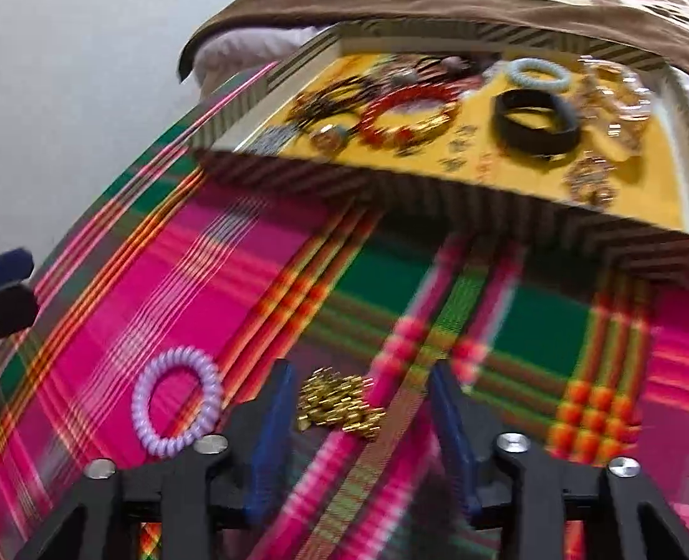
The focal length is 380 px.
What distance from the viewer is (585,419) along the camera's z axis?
0.114 meters

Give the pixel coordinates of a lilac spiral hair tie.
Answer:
(176, 402)

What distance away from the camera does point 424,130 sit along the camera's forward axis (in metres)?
0.222

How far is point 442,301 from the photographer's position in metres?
0.161

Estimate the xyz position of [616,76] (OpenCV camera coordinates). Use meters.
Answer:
(0.189, -0.143, 0.191)

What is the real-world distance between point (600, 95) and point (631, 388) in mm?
164

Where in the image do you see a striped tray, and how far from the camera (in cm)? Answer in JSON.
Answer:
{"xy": [423, 211], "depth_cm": 18.1}

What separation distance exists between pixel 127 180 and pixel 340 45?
0.834ft

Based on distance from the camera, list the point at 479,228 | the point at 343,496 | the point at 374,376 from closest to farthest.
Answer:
the point at 343,496 < the point at 374,376 < the point at 479,228

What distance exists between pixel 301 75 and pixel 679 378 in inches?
14.19

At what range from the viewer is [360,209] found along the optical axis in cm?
20.7

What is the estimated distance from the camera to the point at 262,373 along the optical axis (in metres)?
0.162

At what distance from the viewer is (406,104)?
25.7cm

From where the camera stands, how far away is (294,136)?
0.268 meters

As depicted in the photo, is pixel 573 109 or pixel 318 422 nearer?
pixel 318 422

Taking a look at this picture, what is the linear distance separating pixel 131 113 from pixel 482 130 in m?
1.369

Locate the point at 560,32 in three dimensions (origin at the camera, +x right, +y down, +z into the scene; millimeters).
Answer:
(183, -212, 239)

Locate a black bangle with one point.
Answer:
[536,123]

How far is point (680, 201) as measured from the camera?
152 millimetres

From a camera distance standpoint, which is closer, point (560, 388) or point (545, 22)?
point (560, 388)
